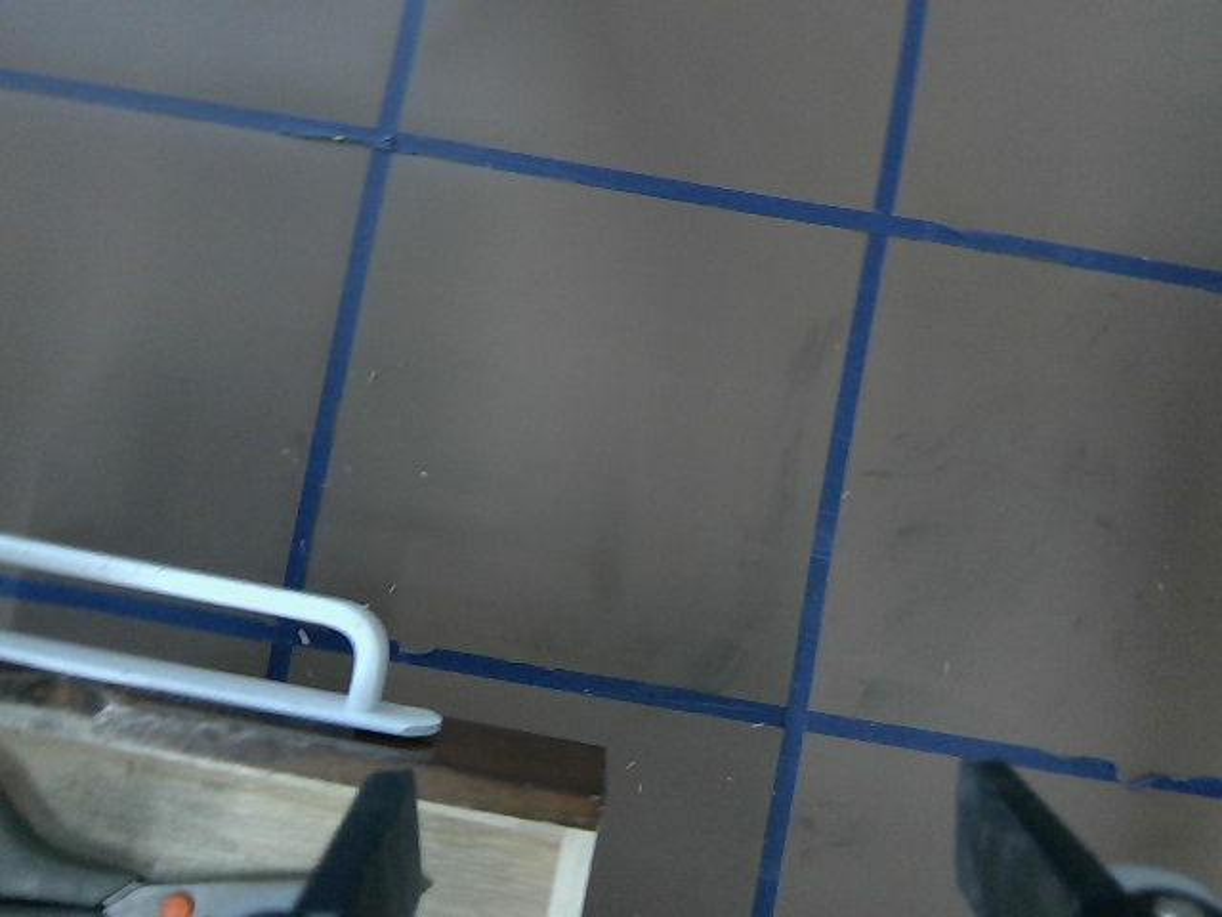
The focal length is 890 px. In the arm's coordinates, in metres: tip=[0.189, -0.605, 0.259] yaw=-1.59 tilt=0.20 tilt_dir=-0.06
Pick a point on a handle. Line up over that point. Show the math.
Handle: at (363, 711)
Where the gripper would land: (642, 638)
Error right in the picture ≈ -0.089 m
Error up in the picture ≈ -0.006 m
Picture right, in the arm's axes = (cos(yaw), sin(yaw)) = (cos(-1.59), sin(-1.59)) = (-0.019, -1.000)
Picture up, in the arm's axes = (-sin(yaw), cos(yaw)) = (1.000, -0.019)
Move = error right × picture right + error up × picture up = -0.089 × (-0.019, -1.000) + (-0.006) × (1.000, -0.019) = (-0.004, 0.089) m
Target = tip + move = (0.189, -0.605) + (-0.004, 0.089) = (0.185, -0.516) m
Length of the move = √((-0.004)² + 0.089²) = 0.089 m
Lined up before moving (within 0.02 m)? 0.089 ≥ 0.02, so no
